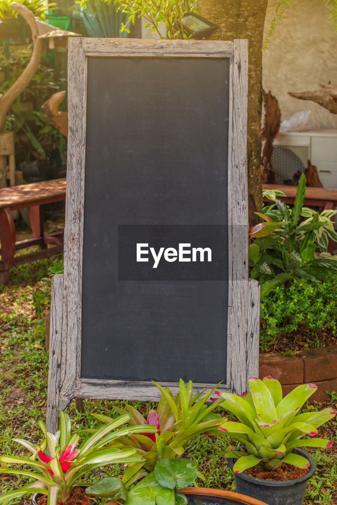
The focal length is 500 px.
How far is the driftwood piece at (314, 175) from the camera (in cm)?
575.0
